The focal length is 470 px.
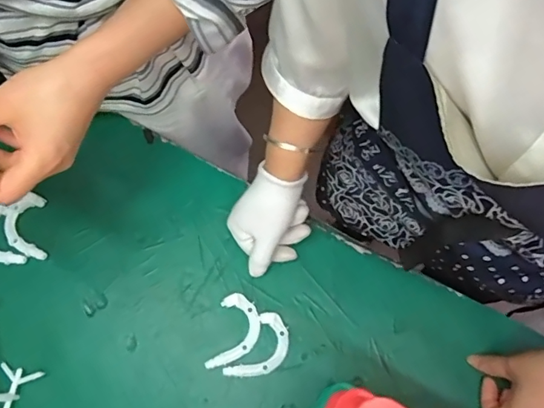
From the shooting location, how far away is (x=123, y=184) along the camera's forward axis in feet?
1.970

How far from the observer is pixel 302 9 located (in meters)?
0.363

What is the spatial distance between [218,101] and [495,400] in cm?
47.5

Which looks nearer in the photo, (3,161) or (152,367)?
(3,161)

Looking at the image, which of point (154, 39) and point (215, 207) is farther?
point (215, 207)

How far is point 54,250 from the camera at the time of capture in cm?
56.3

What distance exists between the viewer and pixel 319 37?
0.372 meters

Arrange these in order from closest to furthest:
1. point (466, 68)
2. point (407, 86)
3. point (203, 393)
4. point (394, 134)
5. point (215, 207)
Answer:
point (466, 68) → point (407, 86) → point (394, 134) → point (203, 393) → point (215, 207)

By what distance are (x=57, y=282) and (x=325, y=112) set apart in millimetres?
365

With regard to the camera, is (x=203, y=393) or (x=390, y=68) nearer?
(x=390, y=68)

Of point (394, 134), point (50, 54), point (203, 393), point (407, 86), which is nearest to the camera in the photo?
point (407, 86)

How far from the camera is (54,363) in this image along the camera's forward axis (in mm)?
529

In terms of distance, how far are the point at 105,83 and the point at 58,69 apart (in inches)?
1.38

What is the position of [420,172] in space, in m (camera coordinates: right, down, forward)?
(0.113, -0.024, 0.362)

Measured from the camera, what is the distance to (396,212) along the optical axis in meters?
0.533

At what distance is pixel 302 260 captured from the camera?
1.856 feet

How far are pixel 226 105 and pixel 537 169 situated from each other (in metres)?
0.464

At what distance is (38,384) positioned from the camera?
1.708 ft

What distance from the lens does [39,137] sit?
1.123 feet

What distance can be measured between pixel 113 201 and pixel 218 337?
215mm

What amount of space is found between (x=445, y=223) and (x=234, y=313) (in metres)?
0.252

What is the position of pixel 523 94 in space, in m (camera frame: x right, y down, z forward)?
(0.118, -0.051, 0.223)

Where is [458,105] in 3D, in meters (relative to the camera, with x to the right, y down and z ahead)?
(0.100, -0.053, 0.255)
